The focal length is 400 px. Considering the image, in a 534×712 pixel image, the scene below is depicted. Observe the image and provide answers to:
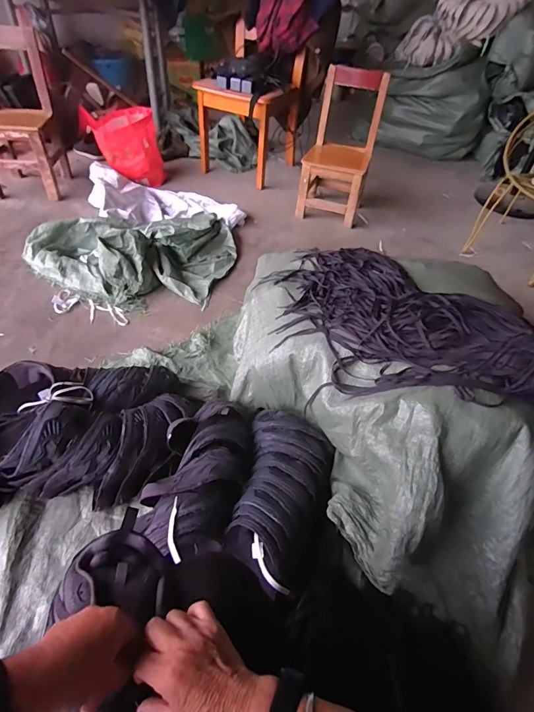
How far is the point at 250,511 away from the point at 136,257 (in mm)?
1024

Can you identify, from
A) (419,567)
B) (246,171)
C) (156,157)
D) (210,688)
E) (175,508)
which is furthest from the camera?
(246,171)

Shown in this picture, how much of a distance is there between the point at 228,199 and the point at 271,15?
89.8cm

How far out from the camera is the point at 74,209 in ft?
6.482

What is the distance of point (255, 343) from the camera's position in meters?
1.017

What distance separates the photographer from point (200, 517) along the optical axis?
0.780 metres

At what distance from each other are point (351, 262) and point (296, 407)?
41.8cm

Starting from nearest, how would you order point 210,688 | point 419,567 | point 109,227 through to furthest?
point 210,688 → point 419,567 → point 109,227

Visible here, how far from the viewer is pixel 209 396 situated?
1.125 meters

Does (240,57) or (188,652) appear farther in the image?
(240,57)

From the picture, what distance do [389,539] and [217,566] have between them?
37.1 centimetres

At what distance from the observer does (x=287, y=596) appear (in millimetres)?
717

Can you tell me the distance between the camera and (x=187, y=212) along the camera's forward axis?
195.3 cm

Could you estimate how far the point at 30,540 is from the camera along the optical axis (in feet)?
2.794

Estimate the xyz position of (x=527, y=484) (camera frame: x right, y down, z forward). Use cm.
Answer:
(50.0, 24.6, 75.9)

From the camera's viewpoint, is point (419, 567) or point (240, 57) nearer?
point (419, 567)

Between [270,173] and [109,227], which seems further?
[270,173]

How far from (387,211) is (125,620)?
7.233 ft

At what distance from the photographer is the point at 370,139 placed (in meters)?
1.911

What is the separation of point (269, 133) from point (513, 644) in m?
2.287

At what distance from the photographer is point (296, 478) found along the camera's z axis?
0.855 metres

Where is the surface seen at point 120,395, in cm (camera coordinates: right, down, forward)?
(-36.2, 9.9, 98.0)

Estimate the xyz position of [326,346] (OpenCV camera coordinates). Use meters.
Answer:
(0.135, -0.022, 0.897)
